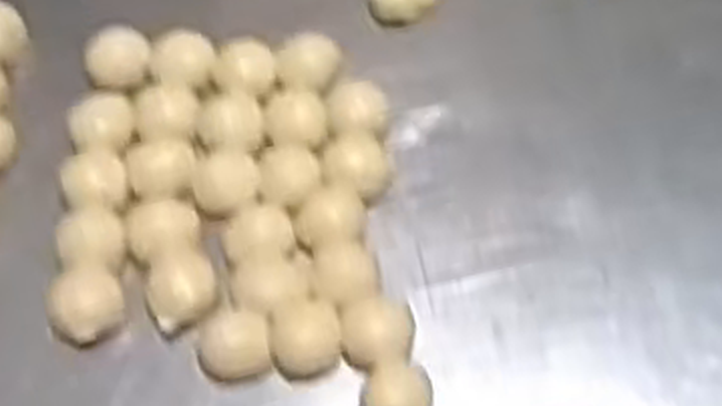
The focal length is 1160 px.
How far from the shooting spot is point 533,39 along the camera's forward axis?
2.685ft

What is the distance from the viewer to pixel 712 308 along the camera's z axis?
0.712m

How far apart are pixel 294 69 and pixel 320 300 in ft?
0.563

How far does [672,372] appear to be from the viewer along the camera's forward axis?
700 mm

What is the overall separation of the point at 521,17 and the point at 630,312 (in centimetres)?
23.7

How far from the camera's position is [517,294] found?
0.731 m

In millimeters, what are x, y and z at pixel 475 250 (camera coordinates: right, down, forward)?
(74, 31, 748)

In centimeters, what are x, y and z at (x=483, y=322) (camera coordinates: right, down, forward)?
(7.7, 7.5, 72.3)

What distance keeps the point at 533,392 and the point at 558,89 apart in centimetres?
22.0

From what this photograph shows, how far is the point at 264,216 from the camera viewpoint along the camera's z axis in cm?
75.3

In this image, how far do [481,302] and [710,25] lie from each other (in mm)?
275

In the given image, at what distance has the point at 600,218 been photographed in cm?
75.1

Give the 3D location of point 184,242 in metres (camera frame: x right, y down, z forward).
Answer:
(-0.108, 0.024, 0.750)

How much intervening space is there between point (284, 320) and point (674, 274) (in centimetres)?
24.6

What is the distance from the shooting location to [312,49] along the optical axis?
0.813 m

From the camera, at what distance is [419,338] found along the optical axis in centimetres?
71.9

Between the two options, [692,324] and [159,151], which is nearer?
[692,324]

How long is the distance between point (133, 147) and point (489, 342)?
0.267 metres

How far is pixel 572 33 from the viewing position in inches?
32.24
